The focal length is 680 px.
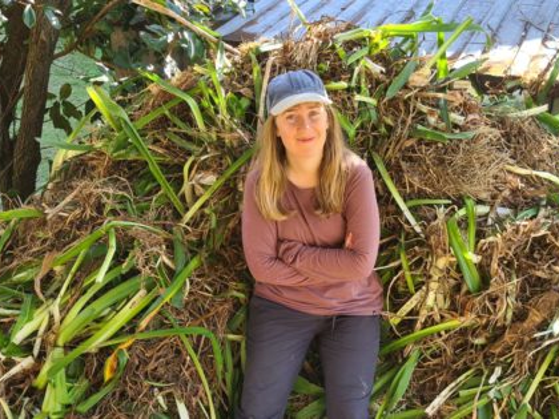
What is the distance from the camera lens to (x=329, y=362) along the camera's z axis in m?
2.33

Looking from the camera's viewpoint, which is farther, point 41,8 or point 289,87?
point 41,8

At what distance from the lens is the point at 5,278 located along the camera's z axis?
98.6 inches

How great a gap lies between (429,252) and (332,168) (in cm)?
49

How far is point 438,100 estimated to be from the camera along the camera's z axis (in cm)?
249

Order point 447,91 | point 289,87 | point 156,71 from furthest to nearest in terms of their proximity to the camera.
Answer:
point 156,71, point 447,91, point 289,87

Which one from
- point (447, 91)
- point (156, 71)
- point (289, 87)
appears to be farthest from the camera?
point (156, 71)

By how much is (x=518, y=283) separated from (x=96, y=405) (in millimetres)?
1462

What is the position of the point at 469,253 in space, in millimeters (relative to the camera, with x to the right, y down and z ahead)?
(653, 152, 2273)

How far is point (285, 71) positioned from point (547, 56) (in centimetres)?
133

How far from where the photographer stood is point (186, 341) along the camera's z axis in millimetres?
2288

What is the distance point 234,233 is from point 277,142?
17.4 inches

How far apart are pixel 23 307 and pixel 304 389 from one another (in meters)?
0.98

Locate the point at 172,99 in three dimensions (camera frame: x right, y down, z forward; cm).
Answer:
(-39, -41, 258)

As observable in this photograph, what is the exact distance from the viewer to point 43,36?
3.05 m

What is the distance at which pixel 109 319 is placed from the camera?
225cm

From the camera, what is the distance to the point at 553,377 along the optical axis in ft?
7.34

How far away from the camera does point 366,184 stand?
2.20 meters

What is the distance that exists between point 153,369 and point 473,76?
1769 mm

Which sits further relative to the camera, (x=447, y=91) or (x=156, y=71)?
(x=156, y=71)

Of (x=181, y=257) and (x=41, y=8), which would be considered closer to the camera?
(x=181, y=257)

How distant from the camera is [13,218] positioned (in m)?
2.44

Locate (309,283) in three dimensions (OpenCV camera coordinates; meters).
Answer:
(0.10, 0.25, 2.31)
